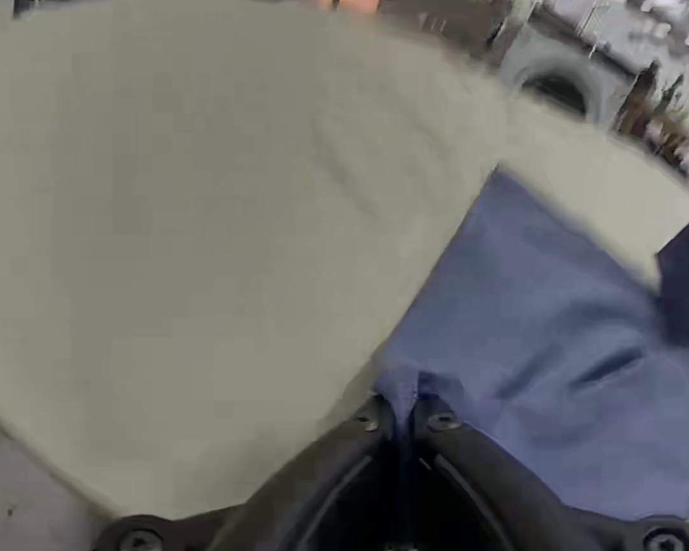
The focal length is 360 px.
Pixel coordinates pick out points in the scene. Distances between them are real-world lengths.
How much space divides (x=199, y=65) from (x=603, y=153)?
3.064 feet

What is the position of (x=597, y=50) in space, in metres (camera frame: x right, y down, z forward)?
(1.056, -0.952, 1.086)

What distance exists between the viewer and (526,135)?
1.940 feet

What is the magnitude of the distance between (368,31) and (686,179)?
4489 mm

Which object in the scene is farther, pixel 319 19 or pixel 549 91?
pixel 549 91

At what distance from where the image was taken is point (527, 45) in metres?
1.191

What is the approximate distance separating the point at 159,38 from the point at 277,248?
440 millimetres

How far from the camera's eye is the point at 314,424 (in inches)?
7.82

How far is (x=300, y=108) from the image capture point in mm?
390

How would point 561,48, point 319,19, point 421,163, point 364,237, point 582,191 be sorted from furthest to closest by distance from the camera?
point 561,48, point 319,19, point 582,191, point 421,163, point 364,237

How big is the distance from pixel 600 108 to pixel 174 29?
1.678 metres

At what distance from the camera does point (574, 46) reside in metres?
1.114

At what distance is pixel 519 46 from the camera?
1206 mm

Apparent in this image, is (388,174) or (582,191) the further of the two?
(582,191)

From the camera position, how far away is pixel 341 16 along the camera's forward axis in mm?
874

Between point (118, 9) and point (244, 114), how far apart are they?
49.4cm

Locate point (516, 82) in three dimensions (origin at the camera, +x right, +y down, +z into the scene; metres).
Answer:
(0.743, -0.851, 1.324)

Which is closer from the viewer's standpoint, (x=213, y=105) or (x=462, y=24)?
(x=213, y=105)

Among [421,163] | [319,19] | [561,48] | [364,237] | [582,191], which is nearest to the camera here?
[364,237]

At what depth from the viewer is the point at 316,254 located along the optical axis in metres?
0.268

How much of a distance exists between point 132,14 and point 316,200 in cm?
58.3

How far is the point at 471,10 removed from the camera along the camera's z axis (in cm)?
123.2

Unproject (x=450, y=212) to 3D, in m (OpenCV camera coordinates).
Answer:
(0.103, -0.062, 0.344)
